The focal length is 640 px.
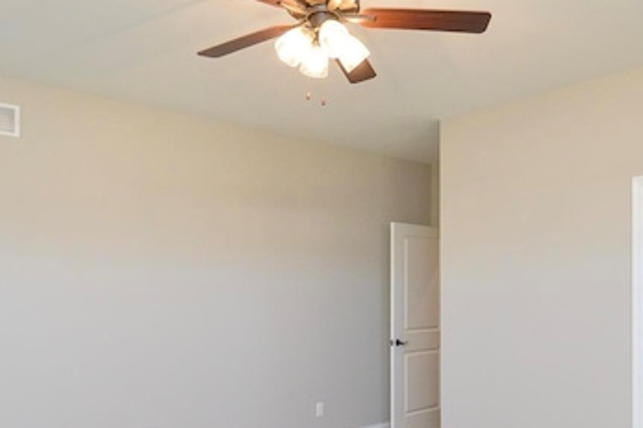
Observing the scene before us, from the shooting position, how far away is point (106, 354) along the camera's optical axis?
4247mm

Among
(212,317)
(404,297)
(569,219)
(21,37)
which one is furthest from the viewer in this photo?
(404,297)

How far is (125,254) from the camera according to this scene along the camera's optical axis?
441 cm

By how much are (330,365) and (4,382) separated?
259 centimetres

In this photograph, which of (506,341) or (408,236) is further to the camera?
(408,236)

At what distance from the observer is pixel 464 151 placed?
4.72 meters

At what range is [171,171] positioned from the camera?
4.71m

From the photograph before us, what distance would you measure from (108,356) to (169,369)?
462mm

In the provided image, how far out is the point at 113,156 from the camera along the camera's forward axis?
443 cm

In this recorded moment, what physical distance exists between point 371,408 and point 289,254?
166cm

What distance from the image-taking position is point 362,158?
5.92 m

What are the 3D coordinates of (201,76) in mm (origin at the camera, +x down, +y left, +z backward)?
(-804, 717, -3970)

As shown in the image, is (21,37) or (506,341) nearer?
(21,37)

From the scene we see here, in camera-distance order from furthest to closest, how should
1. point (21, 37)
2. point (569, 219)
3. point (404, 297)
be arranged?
1. point (404, 297)
2. point (569, 219)
3. point (21, 37)

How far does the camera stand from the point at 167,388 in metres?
4.49

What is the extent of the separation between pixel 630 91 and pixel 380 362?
10.4 feet

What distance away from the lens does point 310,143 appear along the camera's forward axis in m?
5.55

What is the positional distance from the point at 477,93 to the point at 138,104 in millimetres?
2289

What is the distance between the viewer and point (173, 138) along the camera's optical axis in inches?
186

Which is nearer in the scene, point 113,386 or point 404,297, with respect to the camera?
point 113,386

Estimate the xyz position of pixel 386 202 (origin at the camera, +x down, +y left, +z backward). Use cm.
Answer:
(-9, -61, -607)

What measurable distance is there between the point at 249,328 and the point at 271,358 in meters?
0.32

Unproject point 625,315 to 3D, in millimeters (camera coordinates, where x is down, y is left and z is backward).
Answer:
(605, -1793, -3718)
